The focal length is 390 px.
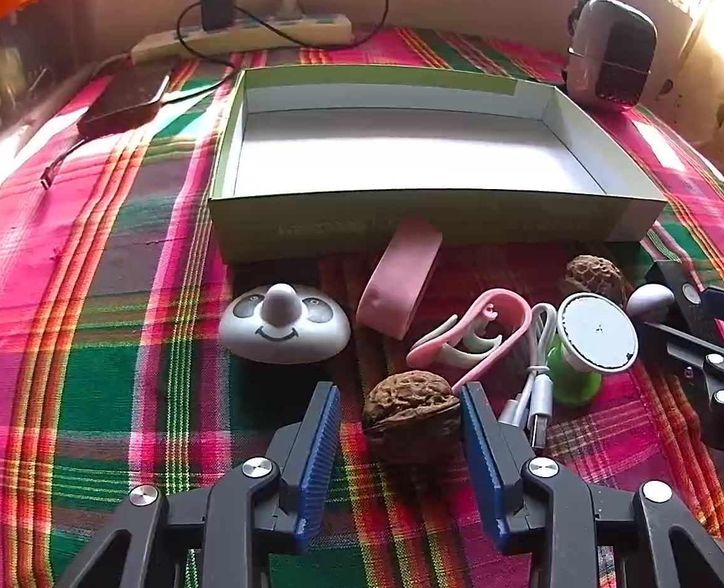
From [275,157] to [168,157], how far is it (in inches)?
2.93

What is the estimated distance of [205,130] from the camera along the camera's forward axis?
0.24 meters

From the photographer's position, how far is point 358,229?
15.7 cm

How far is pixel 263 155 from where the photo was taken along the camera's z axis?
21.3 cm

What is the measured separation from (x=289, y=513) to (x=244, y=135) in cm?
22.2

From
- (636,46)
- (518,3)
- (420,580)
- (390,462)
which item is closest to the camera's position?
(420,580)

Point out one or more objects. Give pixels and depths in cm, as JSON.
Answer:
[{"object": "pink clip", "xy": [479, 333], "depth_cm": 13.7}, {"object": "brown walnut", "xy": [413, 415], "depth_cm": 10.6}, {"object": "black charger", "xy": [218, 2], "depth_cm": 32.5}, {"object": "white smiley dome", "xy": [283, 324], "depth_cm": 12.2}, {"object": "pink case", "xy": [400, 286], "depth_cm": 13.4}, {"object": "dark power bank", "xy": [126, 100], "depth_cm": 24.8}]

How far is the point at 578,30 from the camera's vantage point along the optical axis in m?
0.29

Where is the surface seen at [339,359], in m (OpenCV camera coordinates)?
(-0.008, 0.024, 0.140)

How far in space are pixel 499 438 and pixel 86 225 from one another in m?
0.22

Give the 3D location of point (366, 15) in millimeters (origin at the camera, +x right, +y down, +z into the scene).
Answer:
(-3, -396, 451)

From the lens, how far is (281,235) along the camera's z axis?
0.502 feet

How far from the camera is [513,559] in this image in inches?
3.79

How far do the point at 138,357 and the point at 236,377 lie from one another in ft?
0.14

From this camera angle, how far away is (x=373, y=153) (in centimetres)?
22.2

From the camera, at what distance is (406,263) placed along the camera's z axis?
0.14 meters

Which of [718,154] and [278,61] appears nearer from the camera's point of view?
[278,61]

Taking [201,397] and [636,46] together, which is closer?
[201,397]
